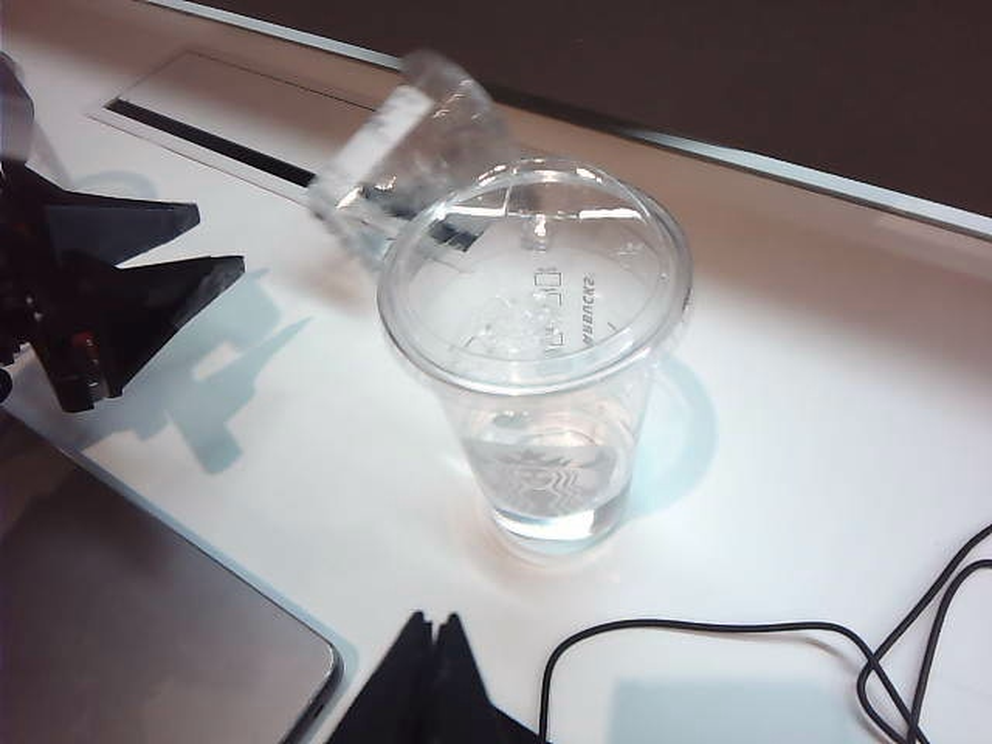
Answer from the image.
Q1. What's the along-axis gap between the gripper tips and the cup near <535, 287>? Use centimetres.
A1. Roughly 13.0 cm

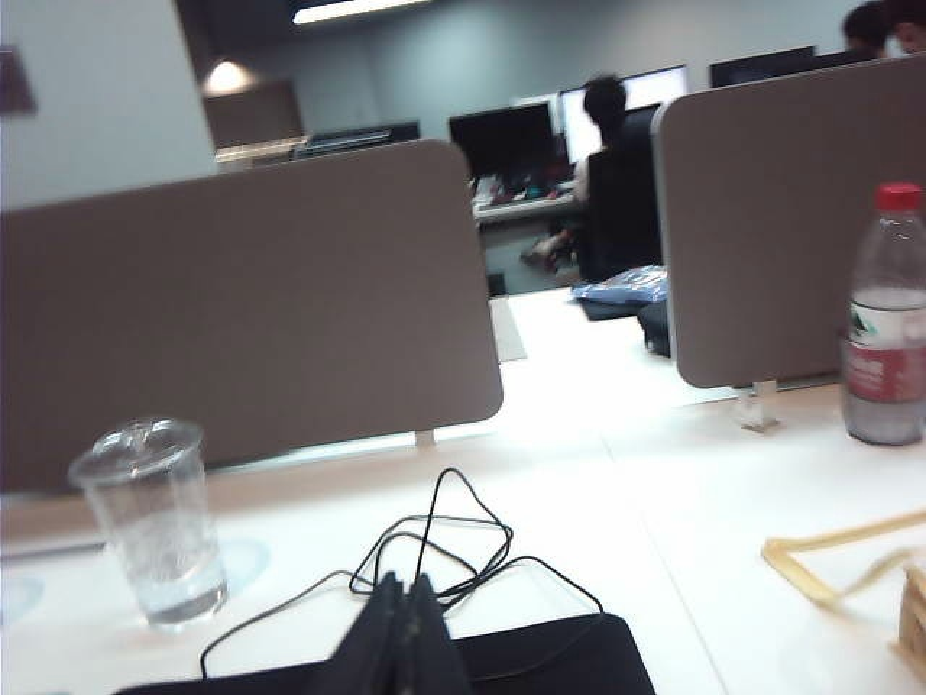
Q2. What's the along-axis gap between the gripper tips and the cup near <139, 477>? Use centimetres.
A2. Roughly 28.6 cm

